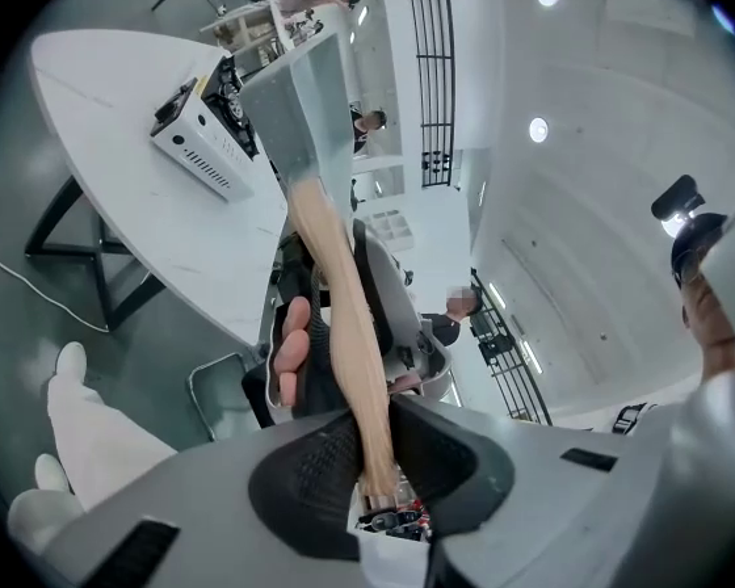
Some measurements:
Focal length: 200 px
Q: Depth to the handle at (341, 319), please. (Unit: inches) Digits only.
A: 3.8
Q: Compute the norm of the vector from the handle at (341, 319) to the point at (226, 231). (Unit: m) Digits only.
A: 0.489
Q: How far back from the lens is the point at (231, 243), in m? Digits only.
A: 0.436
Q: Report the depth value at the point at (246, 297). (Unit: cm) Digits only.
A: 46.3
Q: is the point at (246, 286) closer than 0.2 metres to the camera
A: No.
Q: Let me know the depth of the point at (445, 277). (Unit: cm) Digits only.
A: 299.1
